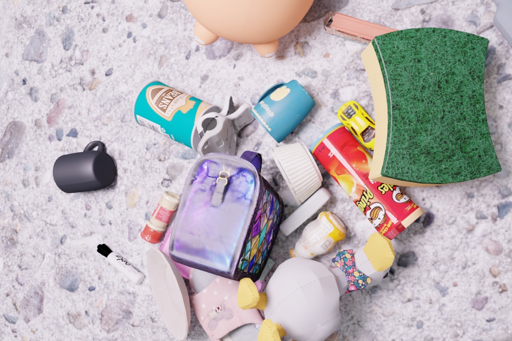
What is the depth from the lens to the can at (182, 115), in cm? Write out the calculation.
Edges: (134, 107), (199, 137)
True size parallel to the image plane: about 14.4 cm
Size in the image = sqrt((199 - 134)^2 + (137 - 107)^2) = 72 px
Focal length: about 440 px
Distance = focal length * true size / size in the image = 440 * 14.4 / 72 = 88.0 cm
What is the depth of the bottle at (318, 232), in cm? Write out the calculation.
Edges: (292, 257), (337, 216)
True size parallel to the image plane: about 11.2 cm
Size in the image = sqrt((337 - 292)^2 + (257 - 216)^2) = 61 px
Distance = focal length * true size / size in the image = 440 * 11.2 / 61 = 80.8 cm
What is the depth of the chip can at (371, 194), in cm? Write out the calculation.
Edges: (321, 135), (407, 227)
True size parallel to the image plane: about 22.3 cm
Size in the image = sqrt((407 - 321)^2 + (227 - 135)^2) = 126 px
Distance = focal length * true size / size in the image = 440 * 22.3 / 126 = 77.9 cm
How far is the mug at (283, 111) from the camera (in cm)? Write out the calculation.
Edges: (262, 126), (304, 87)
True size parallel to the image plane: about 10.8 cm
Size in the image = sqrt((304 - 262)^2 + (126 - 87)^2) = 57 px
Distance = focal length * true size / size in the image = 440 * 10.8 / 57 = 83.4 cm
